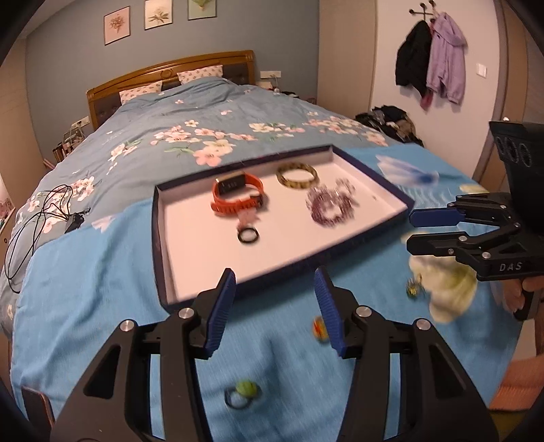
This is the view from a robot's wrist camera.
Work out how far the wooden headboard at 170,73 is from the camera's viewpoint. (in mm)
1475 millimeters
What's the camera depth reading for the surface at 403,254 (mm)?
204 millimeters
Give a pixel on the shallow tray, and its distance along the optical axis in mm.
159,238, 196 millimeters
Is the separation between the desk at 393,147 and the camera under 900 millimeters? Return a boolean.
no desk in view
